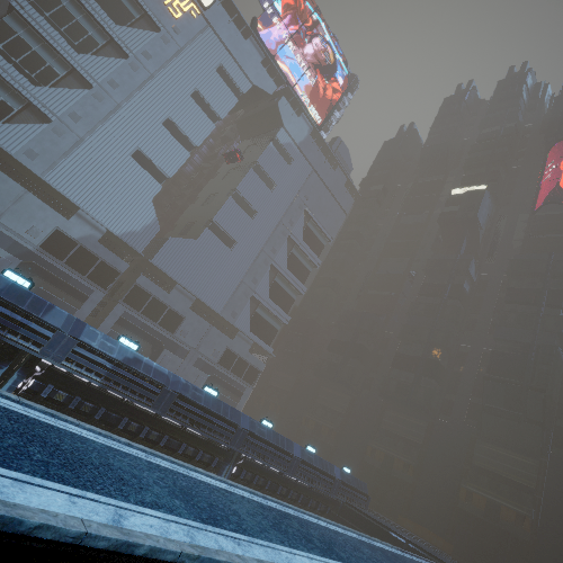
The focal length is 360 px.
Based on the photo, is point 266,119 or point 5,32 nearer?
point 5,32

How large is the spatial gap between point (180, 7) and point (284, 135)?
837 inches

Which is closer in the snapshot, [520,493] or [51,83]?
[520,493]

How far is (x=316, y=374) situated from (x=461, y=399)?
20.9 meters

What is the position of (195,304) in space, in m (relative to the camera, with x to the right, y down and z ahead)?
(-12.07, 3.15, 53.03)

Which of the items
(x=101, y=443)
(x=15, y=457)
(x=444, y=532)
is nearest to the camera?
(x=15, y=457)

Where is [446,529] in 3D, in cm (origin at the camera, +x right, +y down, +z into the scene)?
(1727, 2574, 3736)

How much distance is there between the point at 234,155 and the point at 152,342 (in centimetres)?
2777

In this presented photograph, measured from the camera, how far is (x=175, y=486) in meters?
7.37

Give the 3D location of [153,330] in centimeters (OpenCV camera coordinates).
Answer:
(-1556, 591, 4648)

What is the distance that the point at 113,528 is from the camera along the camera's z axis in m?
4.28

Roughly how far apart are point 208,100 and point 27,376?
42.6 metres

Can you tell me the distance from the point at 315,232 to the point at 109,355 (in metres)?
49.9

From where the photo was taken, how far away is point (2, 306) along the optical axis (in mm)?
15982

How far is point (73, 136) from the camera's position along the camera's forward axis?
3955cm

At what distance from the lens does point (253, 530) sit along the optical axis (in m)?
7.25

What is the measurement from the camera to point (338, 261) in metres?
69.2

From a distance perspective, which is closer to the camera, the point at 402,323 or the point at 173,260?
the point at 173,260

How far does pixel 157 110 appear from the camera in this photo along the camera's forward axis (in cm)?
4486

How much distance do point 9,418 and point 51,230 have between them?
1517 inches

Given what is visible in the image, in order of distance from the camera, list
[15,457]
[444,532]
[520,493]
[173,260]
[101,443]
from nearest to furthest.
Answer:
[15,457] → [101,443] → [520,493] → [444,532] → [173,260]

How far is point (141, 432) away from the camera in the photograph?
66.3ft

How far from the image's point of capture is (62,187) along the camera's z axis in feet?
129
